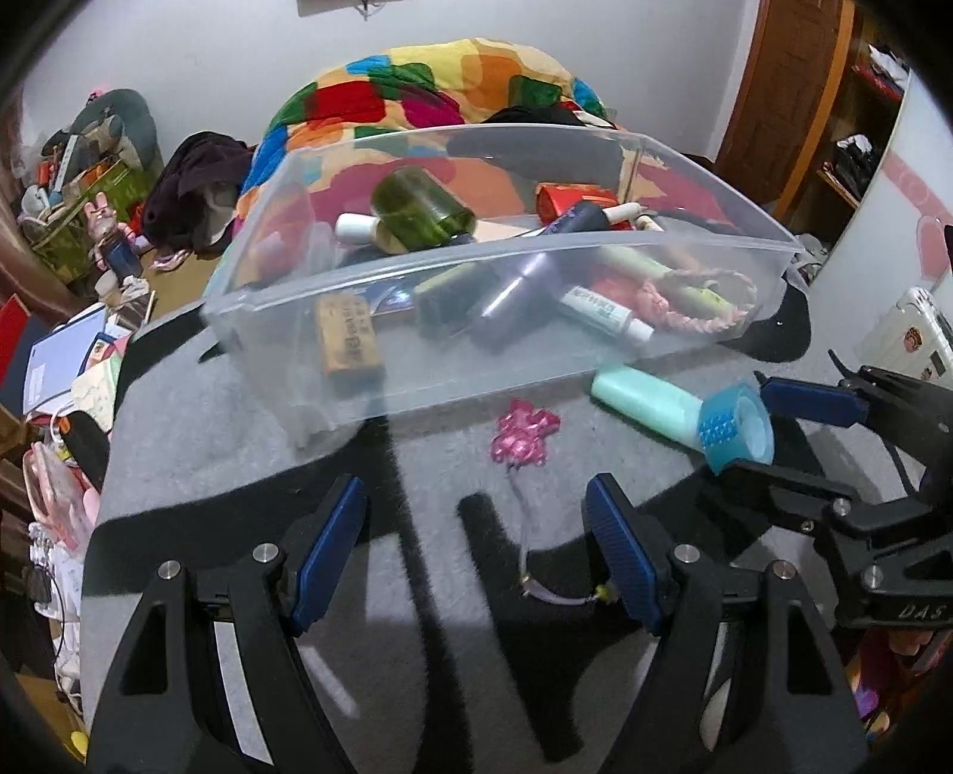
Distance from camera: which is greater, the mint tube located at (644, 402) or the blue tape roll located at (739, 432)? The mint tube.
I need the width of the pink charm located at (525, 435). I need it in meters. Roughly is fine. About 0.02m.
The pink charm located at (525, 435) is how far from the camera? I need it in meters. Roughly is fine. About 0.14m.
